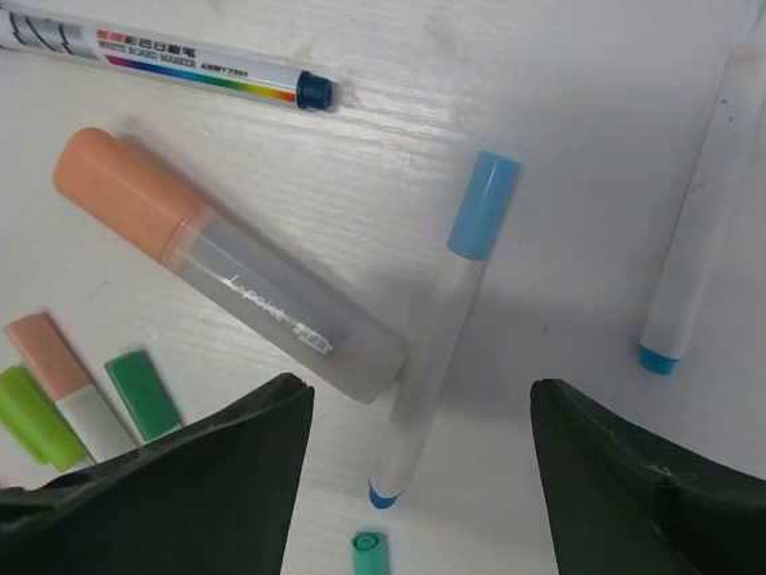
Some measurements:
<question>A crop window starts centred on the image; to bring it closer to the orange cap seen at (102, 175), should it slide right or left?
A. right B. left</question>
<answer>B. left</answer>
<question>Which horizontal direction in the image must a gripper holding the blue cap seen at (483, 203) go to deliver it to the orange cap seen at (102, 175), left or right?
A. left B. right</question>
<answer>A. left</answer>
